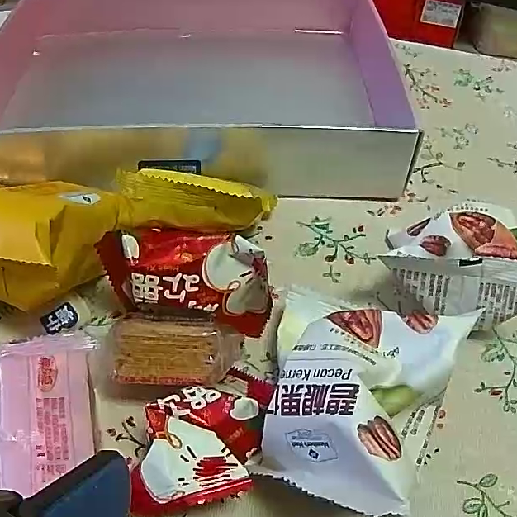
Q1. To put the pink packet at pixel (43, 430) dead centre, is aiming the camera a bit more to the right the correct fix? Return JSON.
A1. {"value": "no"}

Q2. If the photo is rotated 90 degrees clockwise, which ends up farther right: the red packet at pixel (171, 270) or the pink packet at pixel (43, 430)? Return JSON.
A2. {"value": "the red packet"}

Q3. Cropping slivers off the image's lower edge, which object is lost sooner, the red packet at pixel (171, 270) or the pink packet at pixel (43, 430)? Return JSON.
A3. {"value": "the pink packet"}

